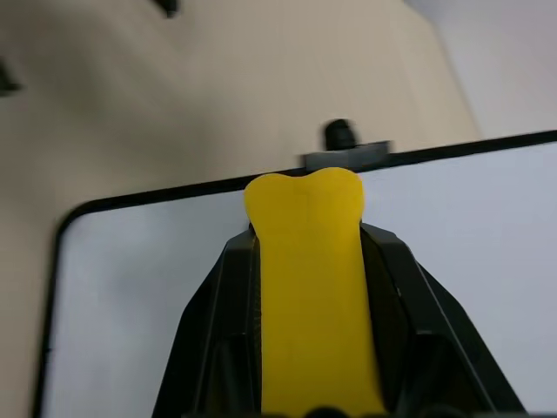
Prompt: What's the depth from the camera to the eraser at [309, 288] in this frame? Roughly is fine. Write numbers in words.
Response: Eight centimetres.

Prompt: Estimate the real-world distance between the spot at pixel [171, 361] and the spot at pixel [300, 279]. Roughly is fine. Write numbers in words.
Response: Four centimetres.

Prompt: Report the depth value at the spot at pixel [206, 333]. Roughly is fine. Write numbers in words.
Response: Six centimetres.

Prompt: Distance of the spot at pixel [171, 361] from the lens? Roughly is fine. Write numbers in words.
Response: Six centimetres.

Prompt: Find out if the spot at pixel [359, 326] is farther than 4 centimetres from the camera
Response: Yep.

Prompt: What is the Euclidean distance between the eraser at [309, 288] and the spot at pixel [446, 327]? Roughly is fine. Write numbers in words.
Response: Three centimetres.

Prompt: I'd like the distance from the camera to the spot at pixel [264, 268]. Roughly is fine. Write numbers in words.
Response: Nine centimetres.

